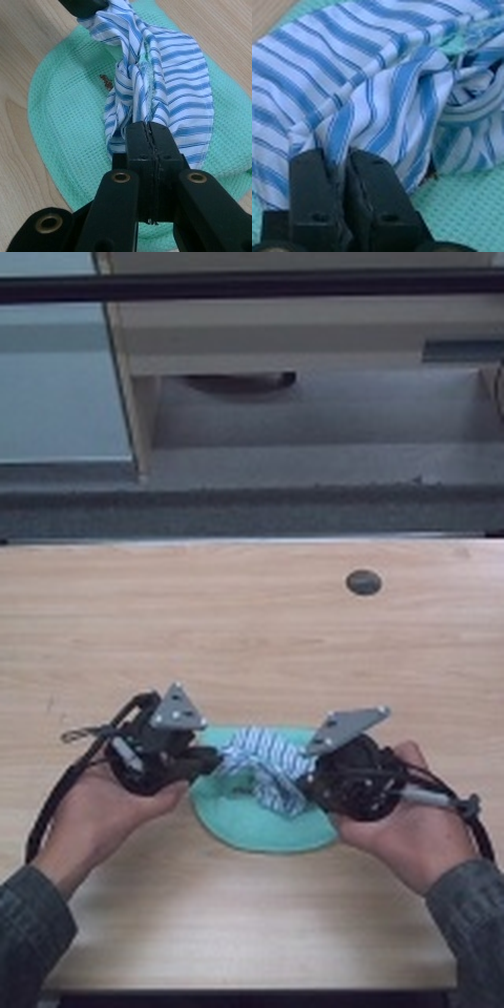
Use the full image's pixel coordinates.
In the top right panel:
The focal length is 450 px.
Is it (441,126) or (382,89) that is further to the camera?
(441,126)

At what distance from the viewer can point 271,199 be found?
11.5 centimetres

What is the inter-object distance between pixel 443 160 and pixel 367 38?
0.05 meters

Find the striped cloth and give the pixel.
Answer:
(388, 101)

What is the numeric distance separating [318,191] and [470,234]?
3.27 inches

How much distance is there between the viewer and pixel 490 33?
0.12 meters

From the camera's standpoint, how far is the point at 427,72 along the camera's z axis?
11.7cm

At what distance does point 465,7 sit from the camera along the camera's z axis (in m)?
0.14

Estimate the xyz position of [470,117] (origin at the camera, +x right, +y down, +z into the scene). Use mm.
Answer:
(27, -2, 141)

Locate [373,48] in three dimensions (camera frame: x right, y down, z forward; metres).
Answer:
(-0.002, -0.022, 0.131)

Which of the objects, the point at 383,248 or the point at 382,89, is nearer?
the point at 383,248

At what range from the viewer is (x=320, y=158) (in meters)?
0.10

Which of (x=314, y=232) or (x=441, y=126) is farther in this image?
(x=441, y=126)

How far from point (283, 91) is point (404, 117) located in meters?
0.04

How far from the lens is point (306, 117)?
4.68 inches

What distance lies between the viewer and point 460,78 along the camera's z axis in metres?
0.12

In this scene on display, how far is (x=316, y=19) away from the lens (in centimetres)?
14.6
